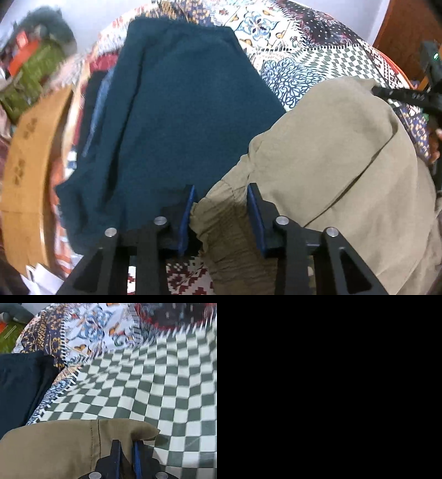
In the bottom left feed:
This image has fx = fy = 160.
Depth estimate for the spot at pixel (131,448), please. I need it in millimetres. ~115mm
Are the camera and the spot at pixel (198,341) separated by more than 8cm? yep
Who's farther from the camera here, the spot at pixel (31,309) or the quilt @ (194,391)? the spot at pixel (31,309)
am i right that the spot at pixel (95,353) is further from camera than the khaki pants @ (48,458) yep
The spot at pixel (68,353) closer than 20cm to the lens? nope
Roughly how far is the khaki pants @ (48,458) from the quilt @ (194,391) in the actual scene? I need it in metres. ~0.17m
